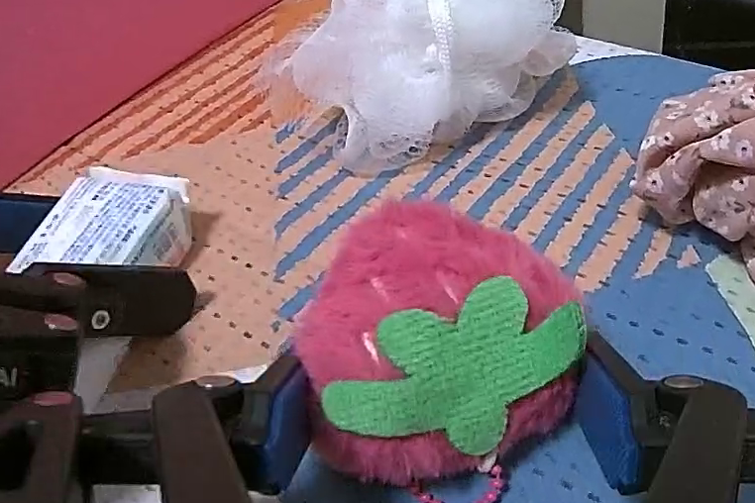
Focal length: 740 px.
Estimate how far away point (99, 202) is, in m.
0.194
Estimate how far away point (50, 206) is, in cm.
19.9
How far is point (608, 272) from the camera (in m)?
0.192
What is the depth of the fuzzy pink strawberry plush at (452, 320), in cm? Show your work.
True size ≈ 5.1 cm
Opposite edges: (382, 484), (493, 228)
Size in the image = √((493 − 382)² + (484 − 228)²) = 279 px
Distance from the camera = focal length × true size ÷ size in the image = 740 × 5.1 ÷ 279 = 13.5 cm
